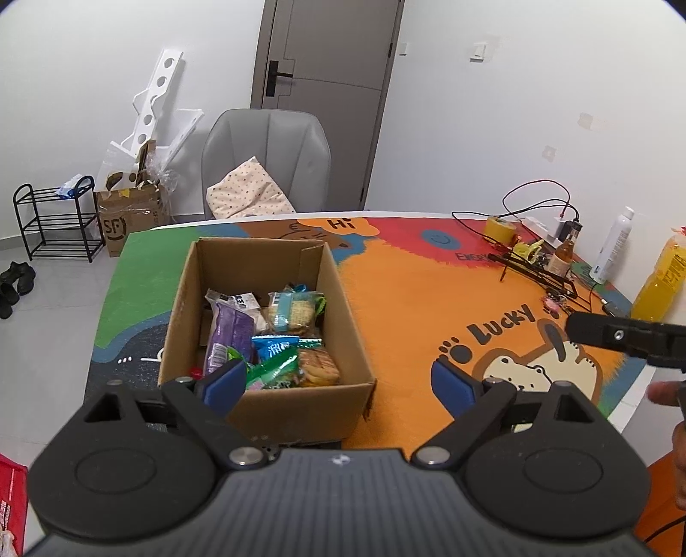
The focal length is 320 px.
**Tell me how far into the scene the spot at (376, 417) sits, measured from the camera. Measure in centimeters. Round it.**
About 31 cm

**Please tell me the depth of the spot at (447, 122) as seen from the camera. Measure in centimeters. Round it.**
About 139 cm

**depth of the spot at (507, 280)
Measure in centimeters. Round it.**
About 59 cm

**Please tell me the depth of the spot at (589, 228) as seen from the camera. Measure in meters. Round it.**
About 0.80 m

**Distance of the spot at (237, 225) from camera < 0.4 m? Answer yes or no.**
No

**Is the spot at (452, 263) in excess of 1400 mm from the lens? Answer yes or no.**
No

